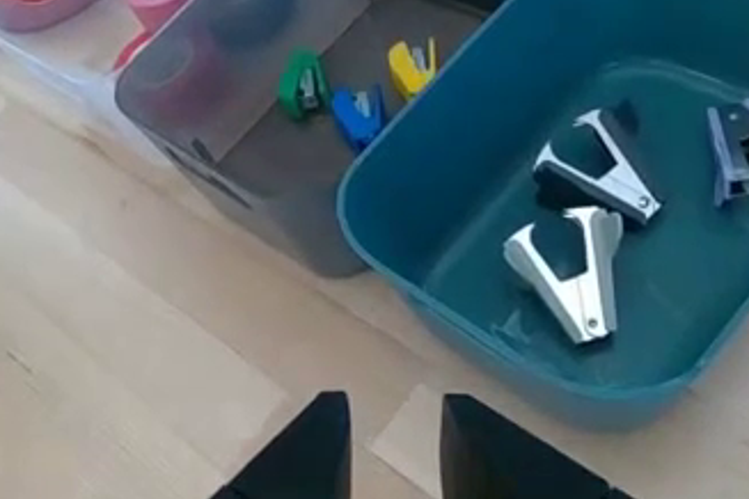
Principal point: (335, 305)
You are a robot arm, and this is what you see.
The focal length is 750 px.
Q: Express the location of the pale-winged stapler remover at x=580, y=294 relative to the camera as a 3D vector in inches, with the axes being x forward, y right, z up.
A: (11.9, 4.0, 0.1)
